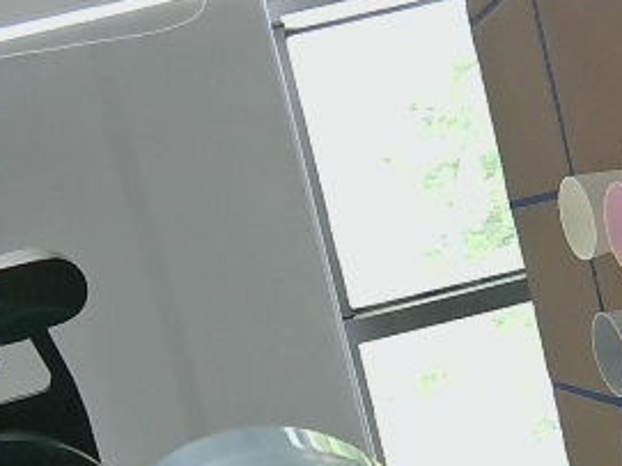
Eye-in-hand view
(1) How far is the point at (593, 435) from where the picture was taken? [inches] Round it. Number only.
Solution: 51
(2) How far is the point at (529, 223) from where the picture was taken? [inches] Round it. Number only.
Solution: 54
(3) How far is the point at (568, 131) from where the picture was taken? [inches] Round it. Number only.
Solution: 46
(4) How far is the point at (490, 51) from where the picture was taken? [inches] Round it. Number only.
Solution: 54
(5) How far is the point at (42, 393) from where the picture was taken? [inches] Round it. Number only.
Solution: 14
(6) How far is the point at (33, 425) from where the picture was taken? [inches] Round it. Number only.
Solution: 14
